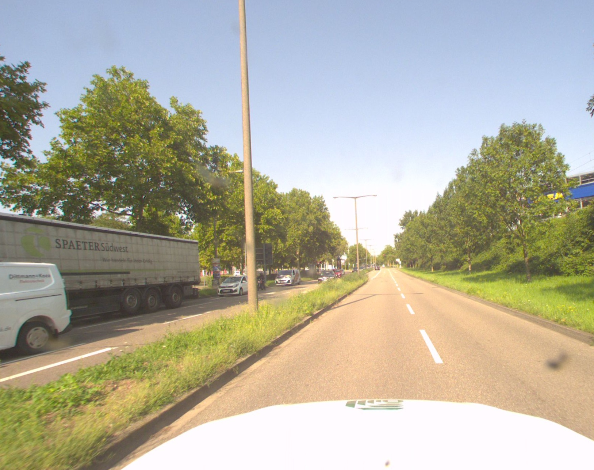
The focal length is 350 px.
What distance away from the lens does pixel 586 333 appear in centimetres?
582

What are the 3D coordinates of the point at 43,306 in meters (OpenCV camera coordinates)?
(-5.24, 1.56, 8.78)

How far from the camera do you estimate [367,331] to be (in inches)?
324

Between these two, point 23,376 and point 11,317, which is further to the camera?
point 11,317

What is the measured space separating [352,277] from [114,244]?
1887 centimetres

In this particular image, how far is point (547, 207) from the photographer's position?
15.1m

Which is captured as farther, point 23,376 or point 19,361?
point 19,361

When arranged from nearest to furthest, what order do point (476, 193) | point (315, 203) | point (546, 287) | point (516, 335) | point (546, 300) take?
1. point (516, 335)
2. point (546, 300)
3. point (546, 287)
4. point (476, 193)
5. point (315, 203)

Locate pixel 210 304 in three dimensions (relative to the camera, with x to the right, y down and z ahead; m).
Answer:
(-4.38, 3.74, 19.99)

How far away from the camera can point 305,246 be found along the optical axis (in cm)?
6427

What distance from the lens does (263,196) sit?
36.4m

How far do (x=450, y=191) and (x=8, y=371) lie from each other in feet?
111

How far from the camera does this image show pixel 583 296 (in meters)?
10.3

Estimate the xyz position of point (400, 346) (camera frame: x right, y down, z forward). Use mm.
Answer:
(2004, 2108, 6422)

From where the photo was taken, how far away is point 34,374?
6.58 meters

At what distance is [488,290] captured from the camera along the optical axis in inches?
586

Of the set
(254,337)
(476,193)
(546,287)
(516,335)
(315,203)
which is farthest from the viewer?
(315,203)

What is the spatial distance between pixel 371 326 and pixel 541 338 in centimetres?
394

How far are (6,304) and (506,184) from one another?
19.2 metres

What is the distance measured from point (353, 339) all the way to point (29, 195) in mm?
21277

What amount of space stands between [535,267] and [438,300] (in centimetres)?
1264

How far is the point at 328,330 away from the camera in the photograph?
8.47 metres

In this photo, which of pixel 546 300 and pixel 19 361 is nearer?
pixel 19 361
